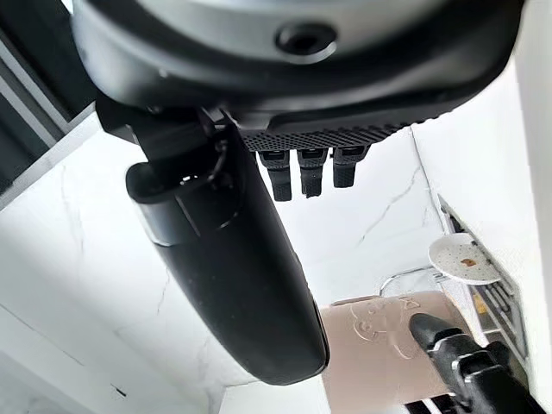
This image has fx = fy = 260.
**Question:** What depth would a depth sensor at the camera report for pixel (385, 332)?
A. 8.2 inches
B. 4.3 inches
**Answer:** A.

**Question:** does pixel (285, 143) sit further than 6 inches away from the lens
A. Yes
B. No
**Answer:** B.

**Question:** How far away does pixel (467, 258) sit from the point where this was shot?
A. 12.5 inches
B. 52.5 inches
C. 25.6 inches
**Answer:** C.

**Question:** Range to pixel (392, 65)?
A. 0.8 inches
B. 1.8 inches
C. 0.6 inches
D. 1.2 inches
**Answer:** B.

